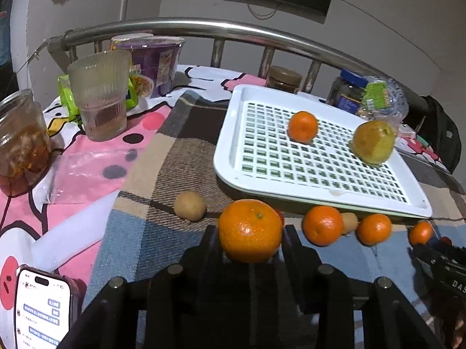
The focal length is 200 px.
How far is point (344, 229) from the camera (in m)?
0.185
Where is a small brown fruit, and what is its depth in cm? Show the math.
Location: (189, 206)
Edge pixels: (185, 219), (195, 191)
Size in the image = √((195 − 185)² + (219 − 191)²) = 30 px
Real size ≈ 2.5 cm
Depth = focal length × real size / size in the image = 200 × 2.5 / 30 = 16.7 cm
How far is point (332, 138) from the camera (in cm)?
32.0
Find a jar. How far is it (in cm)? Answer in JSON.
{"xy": [281, 78], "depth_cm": 36.9}
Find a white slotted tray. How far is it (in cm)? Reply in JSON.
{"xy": [257, 158], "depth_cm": 23.4}
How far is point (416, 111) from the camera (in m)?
0.590
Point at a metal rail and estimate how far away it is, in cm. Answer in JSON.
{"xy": [222, 30], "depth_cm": 43.6}
